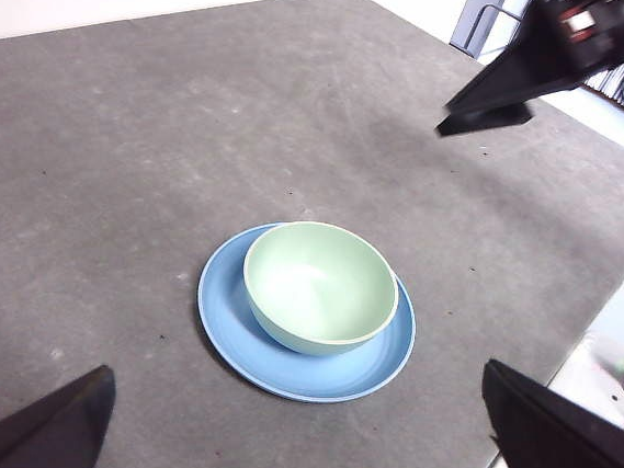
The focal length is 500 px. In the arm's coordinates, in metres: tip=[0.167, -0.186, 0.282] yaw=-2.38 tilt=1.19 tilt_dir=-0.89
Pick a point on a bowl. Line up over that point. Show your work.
Bowl: at (320, 283)
Going straight down, the gripper lands: below the picture
Gap right in the picture ≈ 0.062 m
Gap up in the picture ≈ 0.271 m
Picture right, in the arm's axes = (cos(yaw), sin(yaw)) = (cos(-2.38), sin(-2.38)) = (-0.724, -0.690)
Picture up, in the arm's axes = (-sin(yaw), cos(yaw)) = (0.690, -0.724)
Move = gap right × picture right + gap up × picture up = 0.062 × (-0.724, -0.690) + 0.271 × (0.690, -0.724) = (0.142, -0.239) m
Goal = tip + move = (0.167, -0.186) + (0.142, -0.239) = (0.309, -0.425) m
Length of the move = √(0.142² + (-0.239)²) = 0.278 m
Lined up to begin with (within 0.02 m)? 0.278 ≥ 0.02, so no
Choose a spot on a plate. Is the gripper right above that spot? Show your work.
Plate: at (272, 372)
Going straight down, the gripper lands: below the picture
Gap right in the picture ≈ 0.019 m
Gap up in the picture ≈ 0.168 m
Picture right, in the arm's axes = (cos(yaw), sin(yaw)) = (cos(-2.38), sin(-2.38)) = (-0.724, -0.690)
Picture up, in the arm's axes = (-sin(yaw), cos(yaw)) = (0.690, -0.724)
Move = gap right × picture right + gap up × picture up = 0.019 × (-0.724, -0.690) + 0.168 × (0.690, -0.724) = (0.102, -0.135) m
Goal = tip + move = (0.167, -0.186) + (0.102, -0.135) = (0.269, -0.321) m
Length of the move = √(0.102² + (-0.135)²) = 0.169 m
Lined up (within 0.02 m)? 0.169 ≥ 0.02, so no
